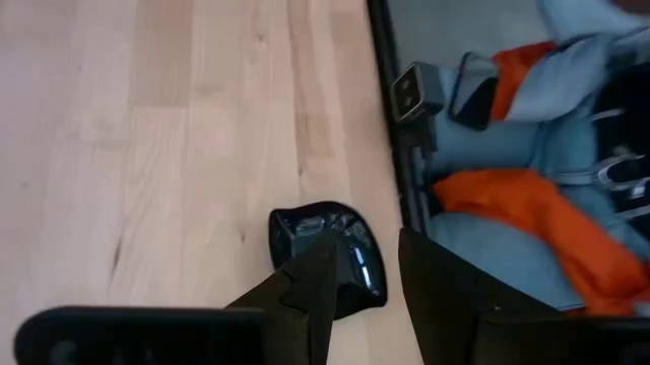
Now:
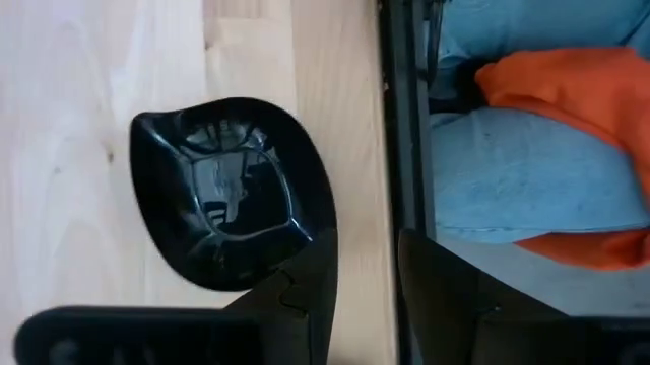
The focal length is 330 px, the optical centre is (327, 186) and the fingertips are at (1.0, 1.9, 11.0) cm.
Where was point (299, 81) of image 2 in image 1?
[352, 192]
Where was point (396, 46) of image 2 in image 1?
[405, 173]
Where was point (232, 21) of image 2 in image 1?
[313, 159]
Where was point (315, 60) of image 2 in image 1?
[360, 180]
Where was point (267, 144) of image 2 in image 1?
[343, 228]
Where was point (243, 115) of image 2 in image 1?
[330, 211]
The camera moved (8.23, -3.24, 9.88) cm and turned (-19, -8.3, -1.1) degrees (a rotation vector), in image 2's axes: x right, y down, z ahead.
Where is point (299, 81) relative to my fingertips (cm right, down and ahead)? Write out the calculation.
Same point in image 1: (352, 192)
Lens distortion: small
Corrected for the turn = (352, 192) rotated by (19, 8.3, 1.1) degrees = (405, 79)
Disparity in x = 405 - 299 = 106 px
Pixels from centre = 405 - 327 = 78 px
Depth = (focal length × move right - pixels from centre × move ahead) / disparity = (330 × 8.23 - 78 × 9.88) / 106 = (2715.9 - 770.64) / 106 = 1945.26 / 106 = 18.4 cm
Right of the camera = (x - centre x) × depth / focal length = (299 - 327) × 18.4 / 330 = -1.6 cm
Down from the camera = (y - centre y) × depth / focal length = (81 - 186) × 18.4 / 330 = -5.9 cm
From the fingertips = (right, down, depth) - fingertips = (-1.6, -5.9, 18.4) - (1.0, 1.9, 11.0) = (-2.6, -7.8, 7.4) cm
Between the fingers? no
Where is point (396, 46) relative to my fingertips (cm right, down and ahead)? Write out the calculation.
Same point in image 1: (405, 173)
Lens distortion: small
Corrected for the turn = (405, 173) rotated by (19, 8.3, 1.1) degrees = (467, 56)
Disparity in x = 467 - 396 = 71 px
Pixels from centre = 467 - 327 = 140 px
Depth = (focal length × move right - pixels from centre × move ahead) / disparity = (330 × 8.23 - 140 × 9.88) / 71 = (2715.9 - 1383.2) / 71 = 1332.7 / 71 = 18.8 cm
Right of the camera = (x - centre x) × depth / focal length = (396 - 327) × 18.8 / 330 = 3.9 cm
Down from the camera = (y - centre y) × depth / focal length = (46 - 186) × 18.8 / 330 = -8.0 cm
From the fingertips = (right, down, depth) - fingertips = (3.9, -8.0, 18.8) - (1.0, 1.9, 11.0) = (2.9, -9.9, 7.8) cm
Between the fingers? no
